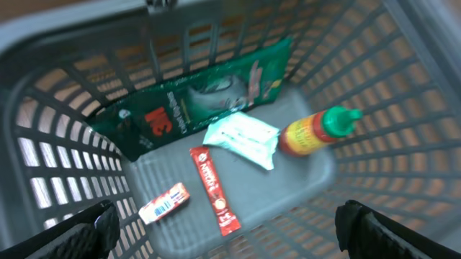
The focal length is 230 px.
**Question:** Trimming the picture from its left side, which would disappear sooner: the bottle at x=315, y=130 or the green packet at x=170, y=110?
**Answer:** The green packet

**Question:** Which side of the green packet at x=170, y=110 is its far side from the gripper, right or left, as the camera sees it?
**Answer:** Left

